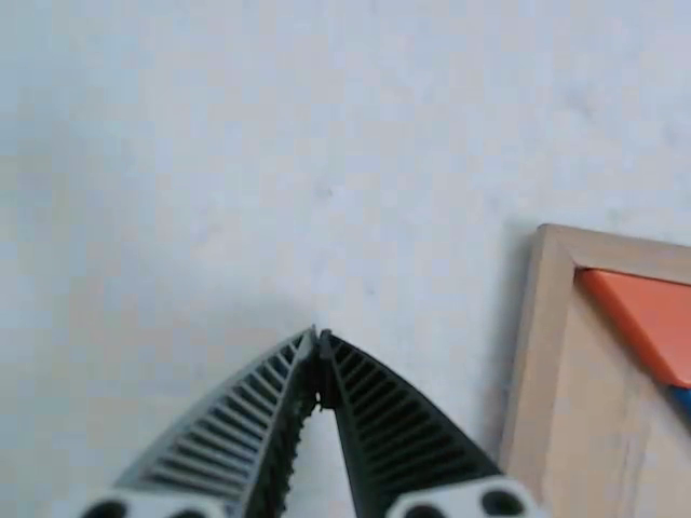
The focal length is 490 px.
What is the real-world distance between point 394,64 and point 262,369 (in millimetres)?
95

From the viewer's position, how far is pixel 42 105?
0.502 ft

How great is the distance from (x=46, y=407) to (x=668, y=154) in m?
0.19

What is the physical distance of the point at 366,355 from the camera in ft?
0.37

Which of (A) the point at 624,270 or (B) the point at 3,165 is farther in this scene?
(B) the point at 3,165

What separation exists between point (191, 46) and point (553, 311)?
132 millimetres

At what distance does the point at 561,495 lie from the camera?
130 millimetres

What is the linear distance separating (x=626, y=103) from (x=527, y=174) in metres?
0.03

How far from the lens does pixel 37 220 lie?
14.9cm

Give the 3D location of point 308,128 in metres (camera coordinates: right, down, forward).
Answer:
(-0.011, -0.039, 0.145)

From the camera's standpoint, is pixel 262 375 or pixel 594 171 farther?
pixel 594 171

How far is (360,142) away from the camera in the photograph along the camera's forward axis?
14.3 centimetres

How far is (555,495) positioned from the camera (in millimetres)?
130

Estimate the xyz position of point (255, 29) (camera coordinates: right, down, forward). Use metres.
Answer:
(-0.027, -0.070, 0.149)

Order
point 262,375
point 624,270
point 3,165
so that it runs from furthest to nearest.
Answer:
point 3,165
point 624,270
point 262,375

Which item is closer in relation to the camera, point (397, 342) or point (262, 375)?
point (262, 375)

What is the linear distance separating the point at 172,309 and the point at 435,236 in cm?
7.9

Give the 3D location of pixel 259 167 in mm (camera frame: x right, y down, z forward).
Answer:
(-25, -27, 145)

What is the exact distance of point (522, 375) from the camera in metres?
0.13

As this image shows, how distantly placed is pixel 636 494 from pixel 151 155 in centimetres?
16.6

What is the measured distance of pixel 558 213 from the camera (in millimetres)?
136

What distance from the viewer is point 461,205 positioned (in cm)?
13.9

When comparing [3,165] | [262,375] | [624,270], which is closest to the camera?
[262,375]
